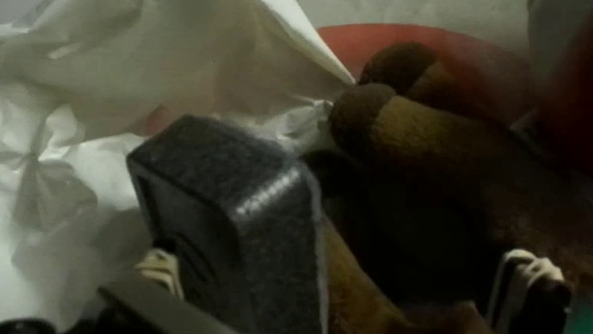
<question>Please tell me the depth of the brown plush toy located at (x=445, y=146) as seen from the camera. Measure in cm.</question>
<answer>18.9 centimeters from the camera.</answer>
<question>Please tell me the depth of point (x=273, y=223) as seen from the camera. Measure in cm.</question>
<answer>14.2 centimeters from the camera.</answer>
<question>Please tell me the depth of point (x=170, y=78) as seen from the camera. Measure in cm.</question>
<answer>22.0 centimeters from the camera.</answer>
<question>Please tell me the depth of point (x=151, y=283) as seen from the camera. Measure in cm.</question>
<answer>12.0 centimeters from the camera.</answer>
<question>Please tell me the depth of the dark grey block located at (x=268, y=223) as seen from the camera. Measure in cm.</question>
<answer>14.1 centimeters from the camera.</answer>
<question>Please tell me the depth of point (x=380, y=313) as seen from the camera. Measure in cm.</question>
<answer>18.1 centimeters from the camera.</answer>
